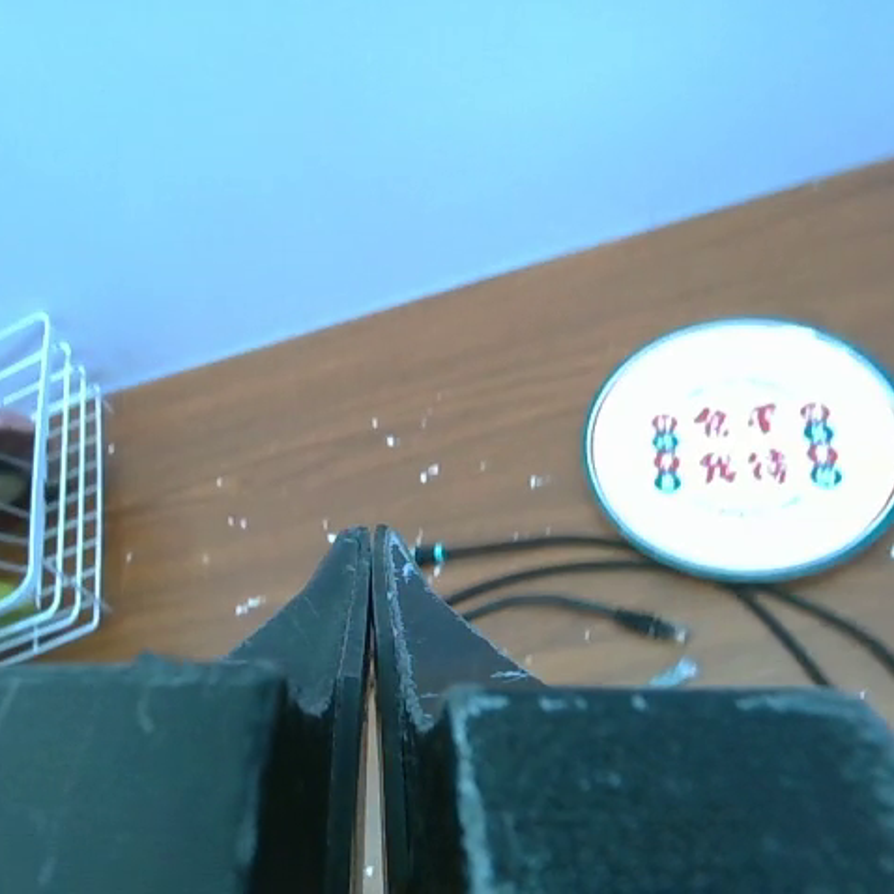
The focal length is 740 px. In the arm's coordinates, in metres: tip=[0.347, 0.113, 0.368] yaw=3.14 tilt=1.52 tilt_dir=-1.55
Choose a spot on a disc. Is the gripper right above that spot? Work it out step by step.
Disc: at (750, 446)
Spot straight below the gripper: (602, 830)
Error right in the image ≈ 0.139 m
Error up in the image ≈ 0.223 m
Image right, in the arm's axes = (cos(yaw), sin(yaw)) = (cos(3.14), sin(3.14)) = (-1.000, 0.002)
Image up, in the arm's axes = (-sin(yaw), cos(yaw)) = (-0.002, -1.000)
Move = error right × image right + error up × image up = 0.139 × (-1.000, 0.002) + 0.223 × (-0.002, -1.000) = (-0.139, -0.223) m
New position = tip + move = (0.347, 0.113) + (-0.139, -0.223) = (0.208, -0.110) m
Distance to move = √((-0.139)² + (-0.223)²) = 0.263 m
Lined up (within 0.02 m)? 0.263 ≥ 0.02, so no
